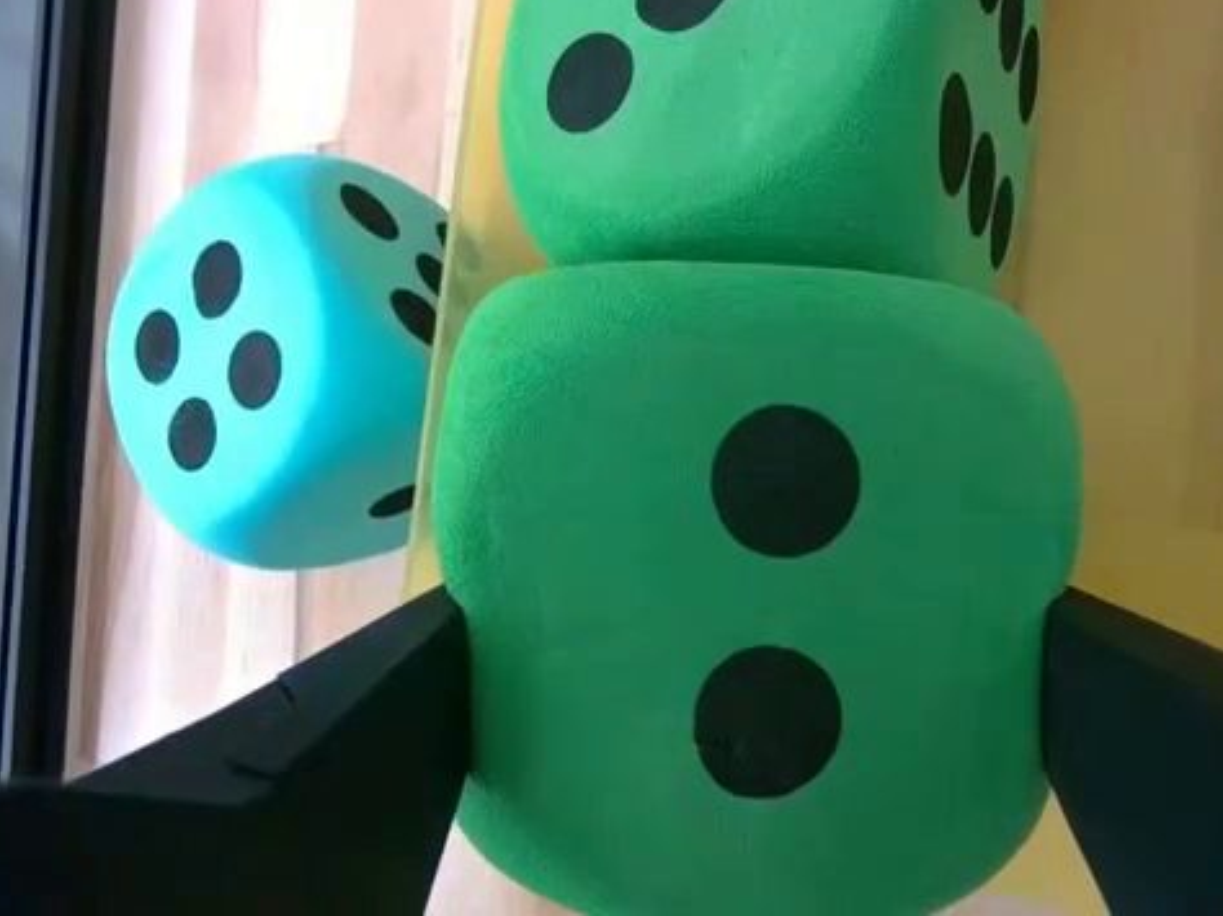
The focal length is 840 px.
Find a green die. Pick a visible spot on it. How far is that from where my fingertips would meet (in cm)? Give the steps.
Where the fingertips would meet: at (755, 606), depth ≈ 11.0 cm
Green die: at (754, 488), depth ≈ 9.0 cm
Ahead = object depth − fingertip depth = 9.0 − 11.0 = -2.0 cm
Right of the fingertips ≈ -0.2 cm
Down from the fingertips ≈ -1.6 cm
Total distance = √(ahead² + right² + down²) = √((-2.0)² + (-0.2)² + (-1.6)²) = 2.6 cm
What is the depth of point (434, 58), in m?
0.27
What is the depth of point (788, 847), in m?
0.09
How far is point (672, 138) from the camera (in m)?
0.10
